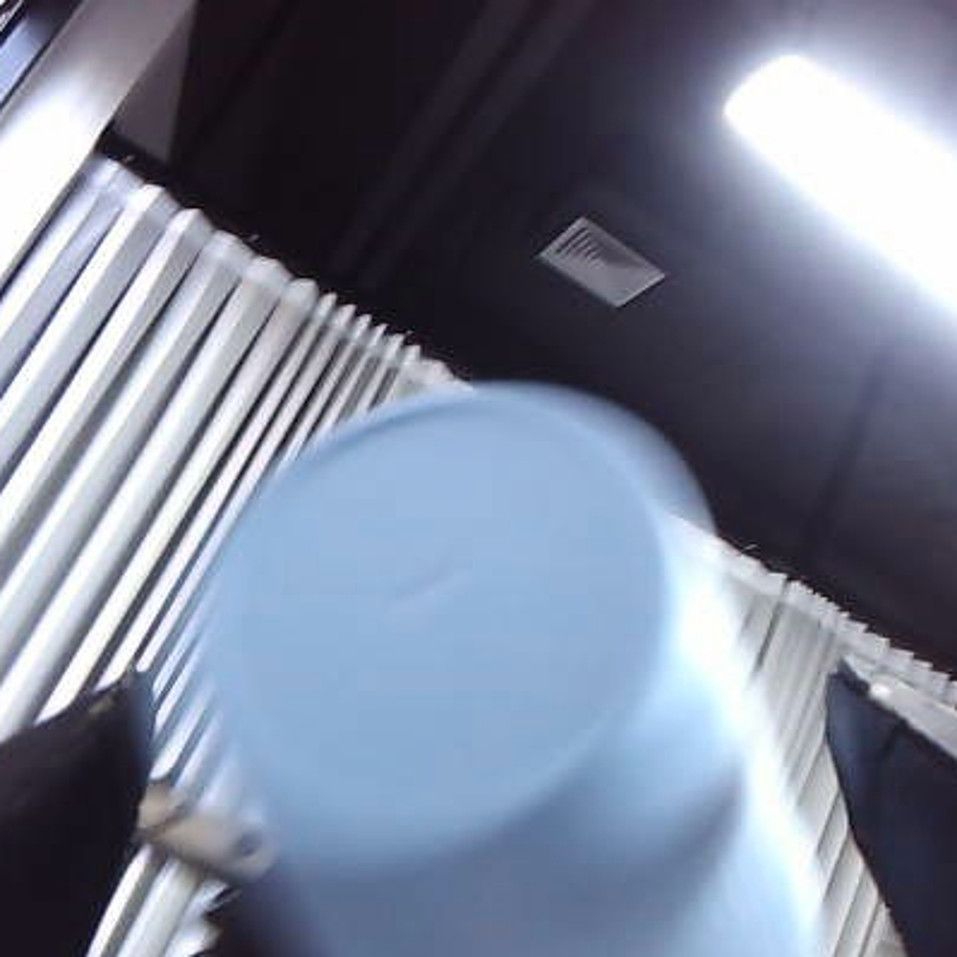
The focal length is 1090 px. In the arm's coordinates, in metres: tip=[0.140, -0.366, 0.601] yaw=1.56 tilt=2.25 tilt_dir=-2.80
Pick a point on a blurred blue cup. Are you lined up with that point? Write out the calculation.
Blurred blue cup: at (425, 624)
Spot straight below the gripper: (385, 951)
Error right in the image: about -0.008 m (measured parallel to the ground, though from here the point appears right of the landing spot)
Error up in the image: about -0.016 m (measured parallel to the ground, though from here the point appears above the landing spot)
Image right, in the arm's axes = (cos(yaw), sin(yaw)) = (cos(1.56), sin(1.56)) = (0.011, 1.000)
Image up, in the arm's axes = (-sin(yaw), cos(yaw)) = (-1.000, 0.011)
Move = error right * image right + error up * image up = -0.008 * (0.011, 1.000) + (-0.016) * (-1.000, 0.011) = (0.016, -0.008) m
Goal = tip + move = (0.140, -0.366) + (0.016, -0.008) = (0.156, -0.374) m
Distance to move = sqrt(0.016^2 + (-0.008)^2) = 0.018 m
Lined up (within 0.02 m)? 0.018 < 0.02, so yes
